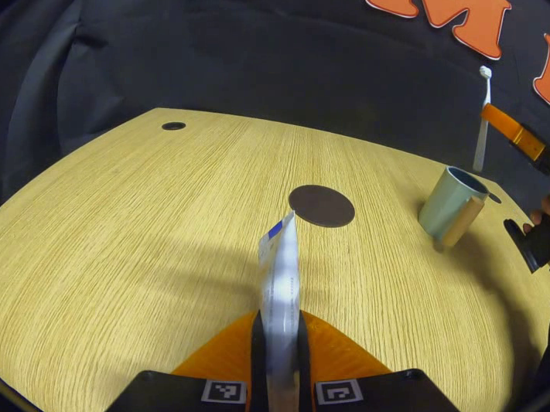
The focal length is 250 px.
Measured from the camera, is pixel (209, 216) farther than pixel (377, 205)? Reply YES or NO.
NO
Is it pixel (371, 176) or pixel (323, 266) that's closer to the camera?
pixel (323, 266)
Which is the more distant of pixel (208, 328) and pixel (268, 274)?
pixel (208, 328)
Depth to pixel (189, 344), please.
15.5 cm
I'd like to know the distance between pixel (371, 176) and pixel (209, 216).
31.1 cm
